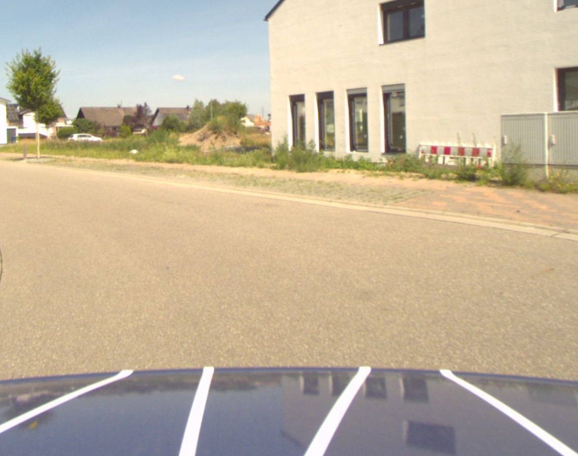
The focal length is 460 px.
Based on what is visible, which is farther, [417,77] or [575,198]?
[417,77]

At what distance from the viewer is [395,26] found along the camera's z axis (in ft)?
61.7

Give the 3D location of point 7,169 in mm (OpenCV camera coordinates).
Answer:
(-12523, -2424, 18612)

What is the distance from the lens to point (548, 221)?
7.63m

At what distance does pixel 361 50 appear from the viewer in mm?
15842

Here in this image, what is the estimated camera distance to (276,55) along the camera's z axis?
60.8 ft

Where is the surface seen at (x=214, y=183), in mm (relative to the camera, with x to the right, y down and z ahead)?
(-2048, -1166, 12194)

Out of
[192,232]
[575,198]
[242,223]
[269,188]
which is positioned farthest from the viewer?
[269,188]

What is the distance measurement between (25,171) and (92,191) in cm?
803

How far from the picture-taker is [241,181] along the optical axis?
12.4 metres

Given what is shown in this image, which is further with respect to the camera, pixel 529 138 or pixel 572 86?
pixel 572 86

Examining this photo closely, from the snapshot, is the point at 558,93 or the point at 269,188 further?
the point at 558,93

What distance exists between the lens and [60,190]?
11.7 meters

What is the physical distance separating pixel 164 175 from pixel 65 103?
4196 centimetres

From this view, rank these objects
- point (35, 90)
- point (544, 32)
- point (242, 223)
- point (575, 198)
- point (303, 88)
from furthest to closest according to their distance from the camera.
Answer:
point (35, 90)
point (303, 88)
point (544, 32)
point (575, 198)
point (242, 223)

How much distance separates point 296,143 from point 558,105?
905cm

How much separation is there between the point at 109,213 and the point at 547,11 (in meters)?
11.8

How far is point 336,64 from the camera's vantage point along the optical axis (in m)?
16.6

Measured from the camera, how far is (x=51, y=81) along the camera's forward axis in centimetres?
2080

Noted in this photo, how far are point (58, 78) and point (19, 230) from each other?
17012 millimetres

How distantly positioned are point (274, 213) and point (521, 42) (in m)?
8.91

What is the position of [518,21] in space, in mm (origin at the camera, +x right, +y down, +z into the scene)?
(5967, -5529, 12665)

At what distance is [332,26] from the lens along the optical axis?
53.9 ft
